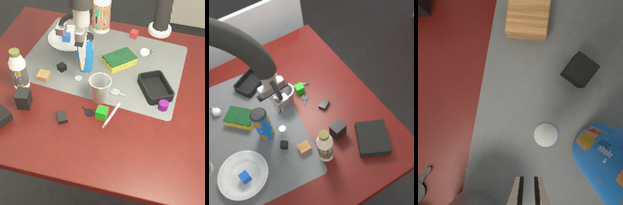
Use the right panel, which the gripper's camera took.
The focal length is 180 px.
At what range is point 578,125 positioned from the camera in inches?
7.25

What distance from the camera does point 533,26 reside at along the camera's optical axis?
6.43 inches

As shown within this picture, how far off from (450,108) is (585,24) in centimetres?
16.2

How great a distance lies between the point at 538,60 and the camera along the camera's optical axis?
0.183m

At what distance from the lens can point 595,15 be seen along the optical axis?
17.9 cm

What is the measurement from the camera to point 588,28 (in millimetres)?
180

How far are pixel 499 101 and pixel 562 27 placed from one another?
9.8cm

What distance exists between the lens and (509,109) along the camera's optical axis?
0.187 metres

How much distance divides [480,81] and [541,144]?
3.55 inches

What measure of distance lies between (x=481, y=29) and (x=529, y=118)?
0.341 ft

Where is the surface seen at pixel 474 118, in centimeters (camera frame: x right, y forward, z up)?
(-4.7, 18.9, -1.6)

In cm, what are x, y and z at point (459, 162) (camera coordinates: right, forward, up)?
(-6.4, 19.2, -6.2)

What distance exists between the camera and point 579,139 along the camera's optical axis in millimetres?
168

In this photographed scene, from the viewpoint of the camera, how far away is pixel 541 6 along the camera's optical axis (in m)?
0.162

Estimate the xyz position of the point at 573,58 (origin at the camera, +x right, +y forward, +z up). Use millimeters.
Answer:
(47, 160, 38)

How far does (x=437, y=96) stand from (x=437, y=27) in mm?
70

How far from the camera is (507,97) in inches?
7.33
